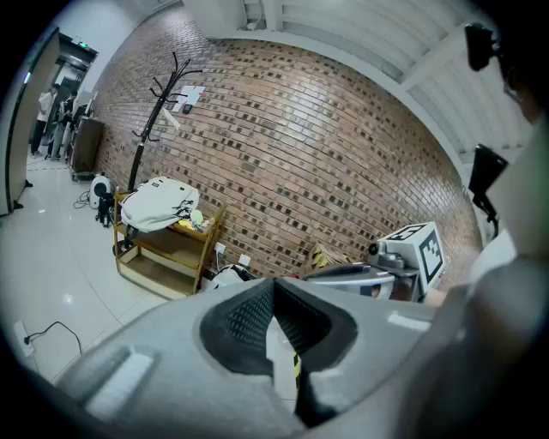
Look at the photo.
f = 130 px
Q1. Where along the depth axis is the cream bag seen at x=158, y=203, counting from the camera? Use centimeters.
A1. Somewhere near 55.6 cm.

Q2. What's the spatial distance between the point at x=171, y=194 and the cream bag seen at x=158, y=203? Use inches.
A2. The distance is about 4.6 in.

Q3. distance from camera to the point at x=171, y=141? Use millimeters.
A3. I'd say 928 mm.

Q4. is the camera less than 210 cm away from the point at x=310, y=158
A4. Yes

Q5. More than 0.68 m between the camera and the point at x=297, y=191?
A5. Yes

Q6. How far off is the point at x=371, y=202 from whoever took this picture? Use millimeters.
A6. 924 mm.

